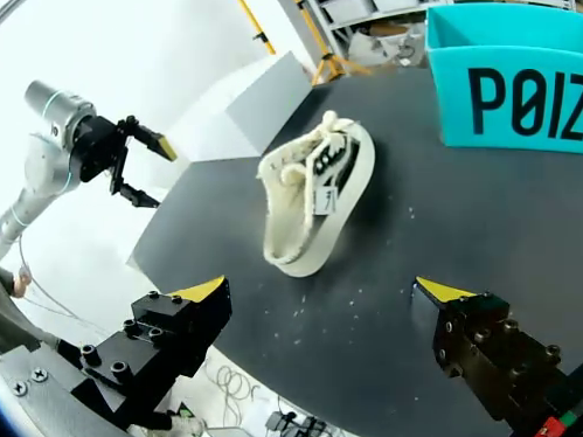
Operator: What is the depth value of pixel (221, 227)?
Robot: Along the camera's viewing axis, pixel (221, 227) is 0.474 meters out.
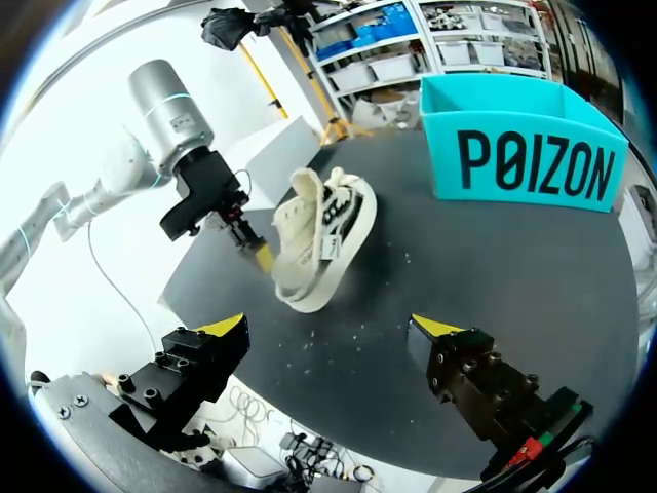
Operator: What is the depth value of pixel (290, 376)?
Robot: Along the camera's viewing axis, pixel (290, 376) is 0.254 meters out.
